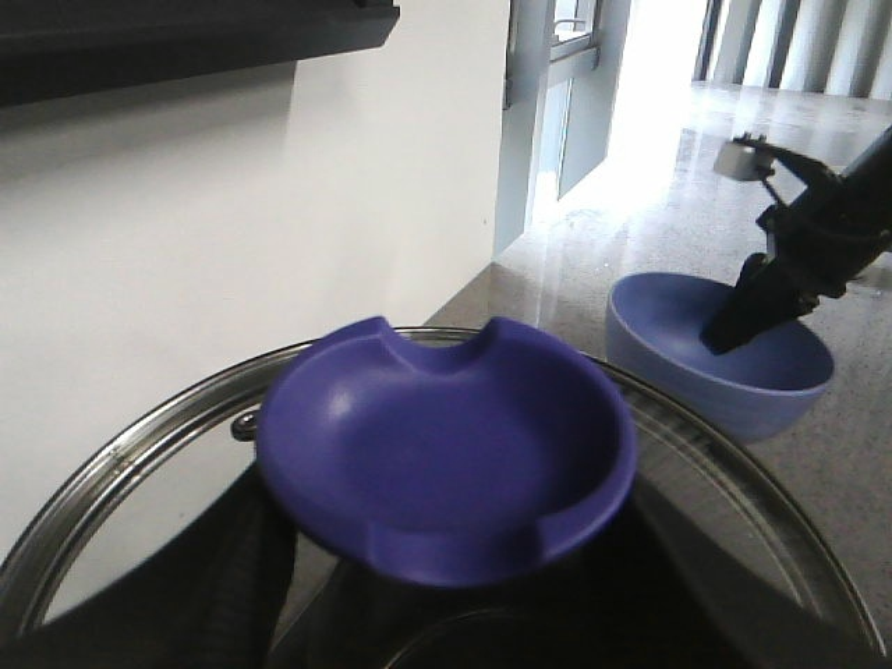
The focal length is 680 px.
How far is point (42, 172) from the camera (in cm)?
30.8
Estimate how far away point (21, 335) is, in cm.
31.7
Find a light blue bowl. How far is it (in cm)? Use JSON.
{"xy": [750, 390], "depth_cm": 43.5}
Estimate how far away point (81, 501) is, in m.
0.152
